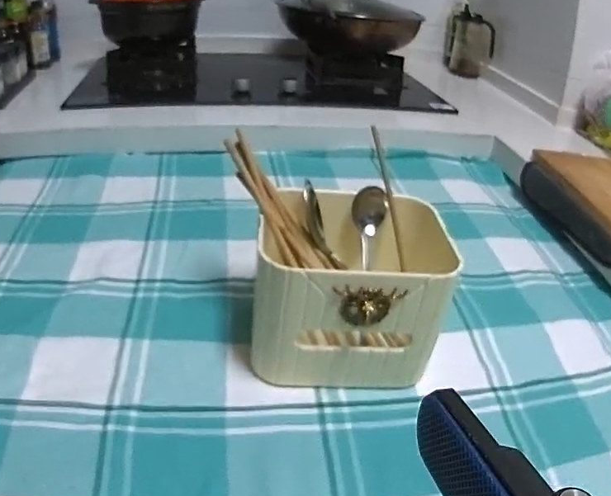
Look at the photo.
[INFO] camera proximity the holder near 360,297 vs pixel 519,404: the holder near 360,297
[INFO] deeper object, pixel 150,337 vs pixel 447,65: pixel 447,65
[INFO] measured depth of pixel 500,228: 69.8 centimeters
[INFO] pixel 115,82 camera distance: 90.4 centimeters
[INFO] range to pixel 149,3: 85.1 centimeters
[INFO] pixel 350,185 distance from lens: 75.8 centimeters
